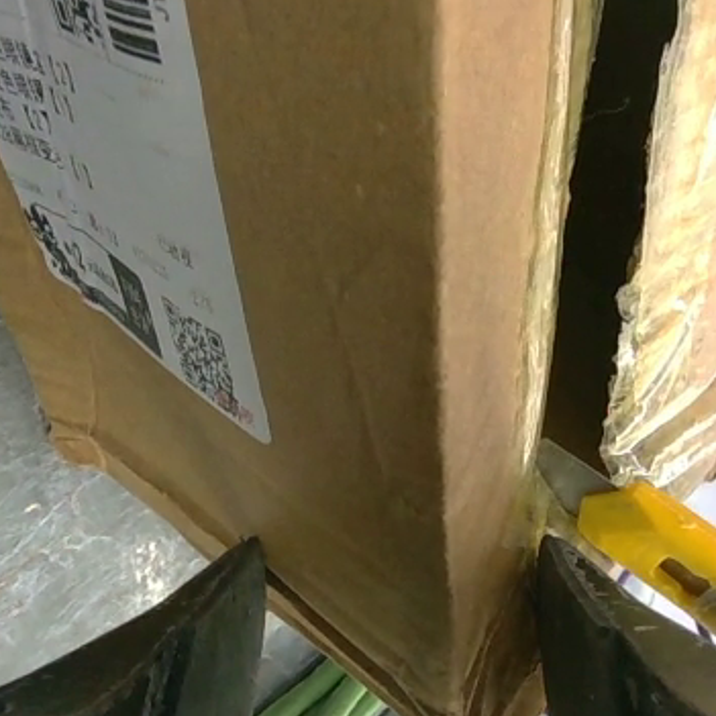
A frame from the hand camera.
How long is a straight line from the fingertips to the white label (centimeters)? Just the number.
9.5

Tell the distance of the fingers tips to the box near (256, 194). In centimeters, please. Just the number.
8.1

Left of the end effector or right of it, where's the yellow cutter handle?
right

